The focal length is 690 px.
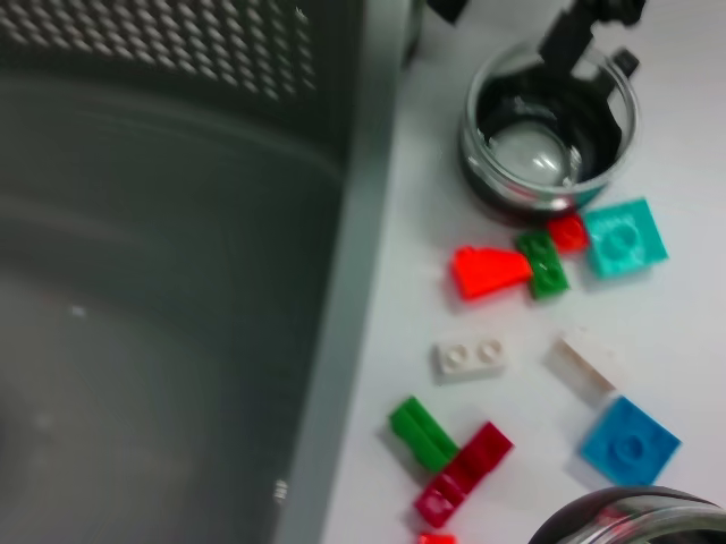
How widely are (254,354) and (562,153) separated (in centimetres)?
18.3

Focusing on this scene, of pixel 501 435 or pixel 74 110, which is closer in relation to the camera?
pixel 501 435

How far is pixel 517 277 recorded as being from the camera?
0.32m

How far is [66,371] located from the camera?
0.32 metres

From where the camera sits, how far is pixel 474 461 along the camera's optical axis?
30.4 centimetres

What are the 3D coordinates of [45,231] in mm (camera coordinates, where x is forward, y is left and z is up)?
(338, 150, 22)

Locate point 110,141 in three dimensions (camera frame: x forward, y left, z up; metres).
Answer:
(0.349, 0.123, 0.068)

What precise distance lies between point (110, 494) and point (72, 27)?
8.14 inches

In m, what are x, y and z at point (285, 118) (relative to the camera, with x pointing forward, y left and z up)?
(0.331, 0.034, 0.076)

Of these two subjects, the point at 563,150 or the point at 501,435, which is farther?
the point at 563,150

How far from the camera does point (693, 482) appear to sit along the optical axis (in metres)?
0.31

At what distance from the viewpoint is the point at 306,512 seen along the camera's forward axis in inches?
6.28

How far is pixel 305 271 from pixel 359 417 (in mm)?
73

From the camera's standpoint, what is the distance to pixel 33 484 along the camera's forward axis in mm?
308

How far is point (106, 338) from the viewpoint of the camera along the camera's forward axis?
32.5cm

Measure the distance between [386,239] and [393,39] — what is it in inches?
7.54

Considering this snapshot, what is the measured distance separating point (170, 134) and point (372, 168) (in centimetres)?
20.7

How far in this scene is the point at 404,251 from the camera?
0.34 m

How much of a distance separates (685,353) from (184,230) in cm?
24.5

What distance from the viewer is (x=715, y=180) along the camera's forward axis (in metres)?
0.35

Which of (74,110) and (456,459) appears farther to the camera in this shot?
(74,110)
